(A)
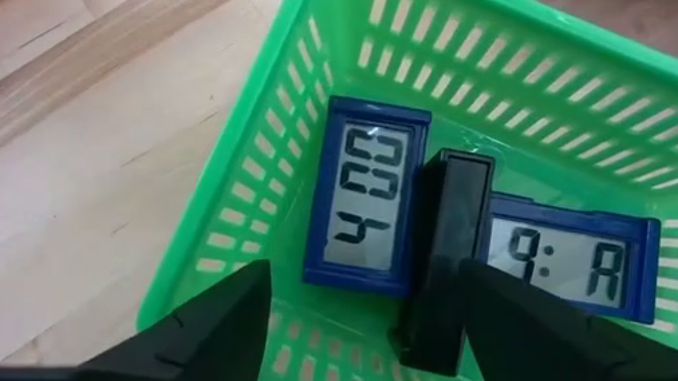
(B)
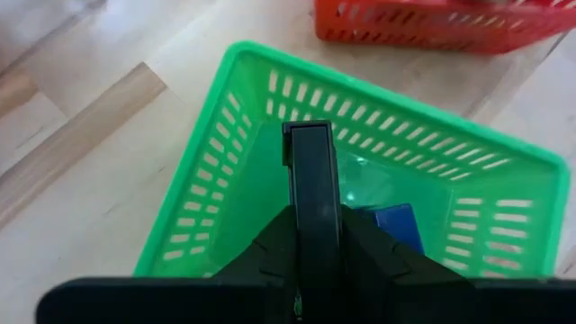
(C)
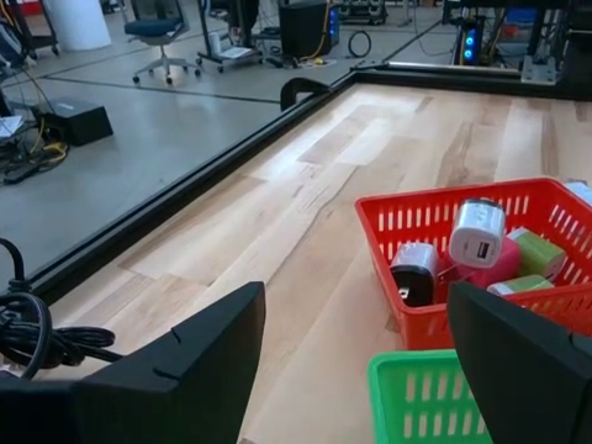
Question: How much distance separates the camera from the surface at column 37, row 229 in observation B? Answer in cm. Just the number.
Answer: 15.2

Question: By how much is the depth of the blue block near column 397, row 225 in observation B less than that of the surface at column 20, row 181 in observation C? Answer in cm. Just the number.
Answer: 225.6

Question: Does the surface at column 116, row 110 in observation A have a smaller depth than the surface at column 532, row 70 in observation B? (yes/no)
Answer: yes

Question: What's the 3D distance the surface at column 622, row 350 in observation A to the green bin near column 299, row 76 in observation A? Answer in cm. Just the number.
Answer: 9.5

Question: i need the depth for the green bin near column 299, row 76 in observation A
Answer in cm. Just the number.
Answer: 12.0

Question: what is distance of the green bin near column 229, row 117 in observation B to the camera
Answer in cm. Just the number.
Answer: 13.0

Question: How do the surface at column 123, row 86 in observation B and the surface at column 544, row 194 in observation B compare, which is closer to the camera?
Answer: surface at column 544, row 194 in observation B

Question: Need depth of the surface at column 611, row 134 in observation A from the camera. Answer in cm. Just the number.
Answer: 13.7

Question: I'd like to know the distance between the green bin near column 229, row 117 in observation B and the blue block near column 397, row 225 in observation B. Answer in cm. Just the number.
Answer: 8.4

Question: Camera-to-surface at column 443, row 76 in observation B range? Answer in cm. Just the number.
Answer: 18.4

